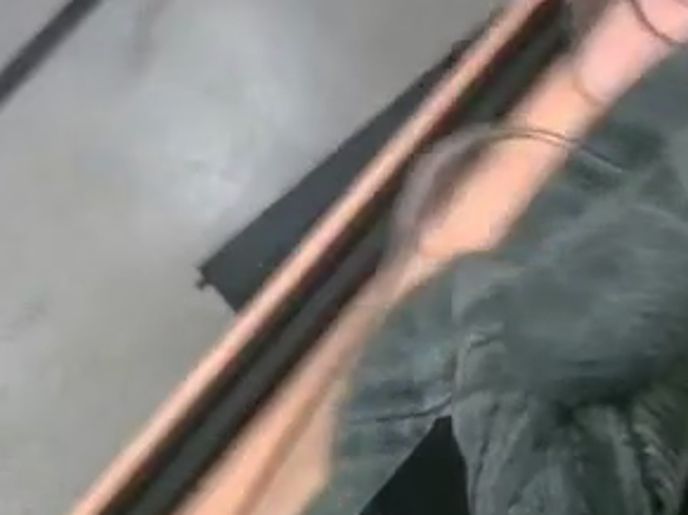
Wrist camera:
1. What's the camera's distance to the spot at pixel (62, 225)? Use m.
It's about 1.473 m away.
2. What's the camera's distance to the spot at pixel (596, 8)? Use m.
It's about 0.379 m away.
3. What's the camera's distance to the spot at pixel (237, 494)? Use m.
It's about 0.313 m away.
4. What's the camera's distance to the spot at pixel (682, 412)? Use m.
It's about 0.089 m away.
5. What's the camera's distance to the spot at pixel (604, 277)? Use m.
It's about 0.099 m away.
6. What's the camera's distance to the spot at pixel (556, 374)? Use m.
It's about 0.087 m away.
